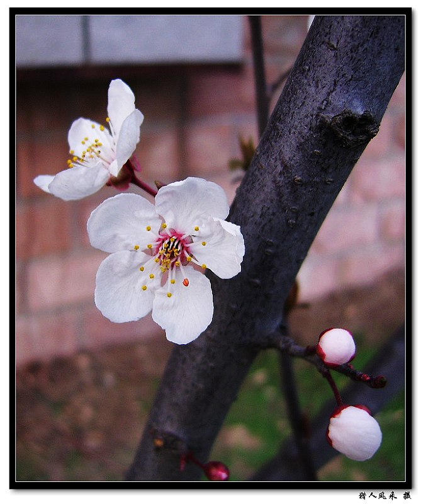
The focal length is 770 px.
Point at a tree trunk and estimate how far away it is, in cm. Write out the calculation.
Position in the image: (274, 227)
Edges: (158, 479), (372, 16)
Apparent size = √((372 - 158)² + (479 - 16)²) = 510 px
Physical size ≈ 8.5 cm
Depth = focal length · physical size / apparent size = 770 · 8.5 / 510 = 12.8 cm
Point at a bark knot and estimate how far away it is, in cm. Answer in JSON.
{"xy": [353, 127], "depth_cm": 12.5}
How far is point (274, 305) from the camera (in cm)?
13.6
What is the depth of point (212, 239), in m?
0.130
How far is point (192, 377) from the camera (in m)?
0.139
